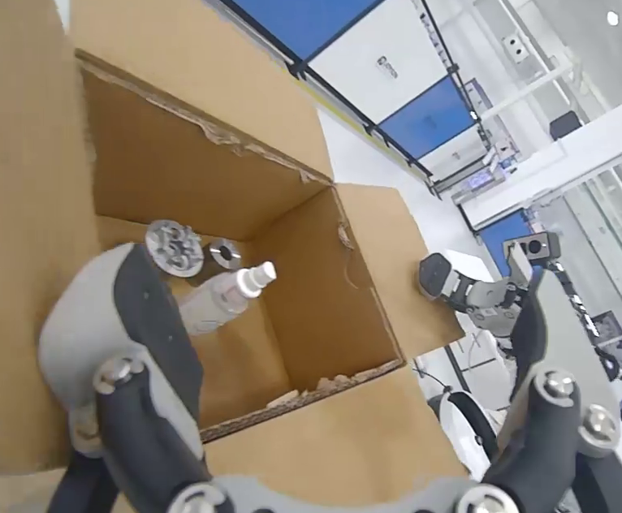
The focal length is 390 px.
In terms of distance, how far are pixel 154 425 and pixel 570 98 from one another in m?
6.932

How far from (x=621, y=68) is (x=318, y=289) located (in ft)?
21.711

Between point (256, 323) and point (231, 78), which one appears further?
point (256, 323)

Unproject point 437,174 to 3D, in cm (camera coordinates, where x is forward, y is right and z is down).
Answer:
(538.4, 179.5, -116.1)

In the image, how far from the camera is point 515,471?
0.064 meters

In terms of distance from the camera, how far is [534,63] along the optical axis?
5.415 m

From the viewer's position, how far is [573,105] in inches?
208.35

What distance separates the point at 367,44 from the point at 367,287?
3.104 meters

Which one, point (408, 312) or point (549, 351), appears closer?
point (549, 351)

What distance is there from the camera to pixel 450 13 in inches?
216.56

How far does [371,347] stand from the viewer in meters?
0.397

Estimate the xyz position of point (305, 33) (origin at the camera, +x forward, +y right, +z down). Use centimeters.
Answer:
(274.2, -3.9, -159.2)

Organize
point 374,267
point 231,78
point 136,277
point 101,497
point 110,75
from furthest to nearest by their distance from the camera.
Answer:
point 374,267 > point 231,78 > point 110,75 > point 136,277 > point 101,497

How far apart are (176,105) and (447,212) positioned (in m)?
5.612

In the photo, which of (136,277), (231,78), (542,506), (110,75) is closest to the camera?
(542,506)

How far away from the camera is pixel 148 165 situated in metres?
0.339

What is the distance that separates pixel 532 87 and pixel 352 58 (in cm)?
395.4

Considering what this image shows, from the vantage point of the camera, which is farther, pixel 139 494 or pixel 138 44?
pixel 138 44

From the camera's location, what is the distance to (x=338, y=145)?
320.0cm

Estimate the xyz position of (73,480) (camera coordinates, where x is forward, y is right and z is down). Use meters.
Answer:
(0.081, -0.049, 0.046)

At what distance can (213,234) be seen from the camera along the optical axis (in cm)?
47.4

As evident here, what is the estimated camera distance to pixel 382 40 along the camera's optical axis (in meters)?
2.969

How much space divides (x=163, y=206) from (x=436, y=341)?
1.071 ft
